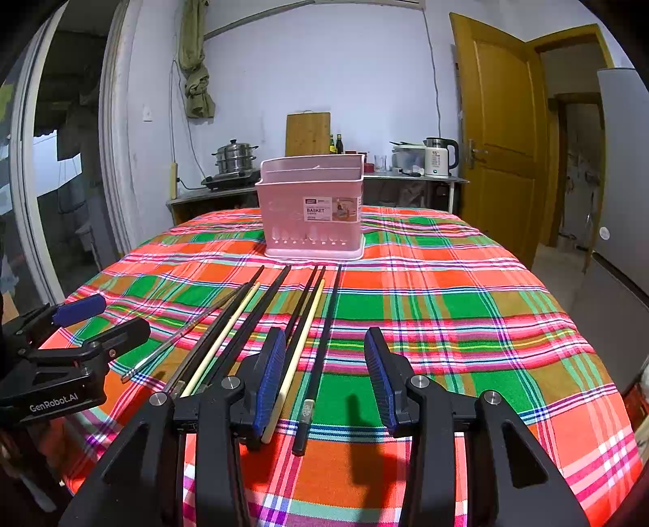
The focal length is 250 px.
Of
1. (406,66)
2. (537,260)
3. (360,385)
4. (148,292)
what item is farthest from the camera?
(537,260)

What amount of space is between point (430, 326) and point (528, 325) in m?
0.109

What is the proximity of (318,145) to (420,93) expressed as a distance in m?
0.877

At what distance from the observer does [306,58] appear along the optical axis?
1.307m

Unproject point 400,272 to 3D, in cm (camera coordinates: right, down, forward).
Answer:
(9.5, 0.0, 29.5)

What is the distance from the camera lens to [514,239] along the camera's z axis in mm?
1441

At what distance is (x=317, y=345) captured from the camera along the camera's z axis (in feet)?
0.646

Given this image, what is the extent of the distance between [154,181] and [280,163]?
4.229 feet

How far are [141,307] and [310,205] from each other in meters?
0.261

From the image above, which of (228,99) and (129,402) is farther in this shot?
(228,99)

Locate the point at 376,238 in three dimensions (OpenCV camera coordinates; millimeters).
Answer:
(87, -56, 401)

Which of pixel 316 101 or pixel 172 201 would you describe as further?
pixel 316 101

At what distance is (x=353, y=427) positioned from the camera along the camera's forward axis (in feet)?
0.423

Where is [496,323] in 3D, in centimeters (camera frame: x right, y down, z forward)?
(16.4, 4.8, 19.1)

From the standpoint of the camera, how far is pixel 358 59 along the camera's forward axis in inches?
50.77

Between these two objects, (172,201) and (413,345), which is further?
(172,201)

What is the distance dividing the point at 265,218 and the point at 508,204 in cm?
172.9

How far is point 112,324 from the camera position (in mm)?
218

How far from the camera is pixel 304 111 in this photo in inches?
59.23

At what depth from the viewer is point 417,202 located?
161.2 centimetres

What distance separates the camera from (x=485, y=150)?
1188 millimetres

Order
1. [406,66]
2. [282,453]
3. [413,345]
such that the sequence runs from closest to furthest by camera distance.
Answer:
[282,453] → [413,345] → [406,66]

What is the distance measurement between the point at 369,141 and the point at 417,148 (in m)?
0.387
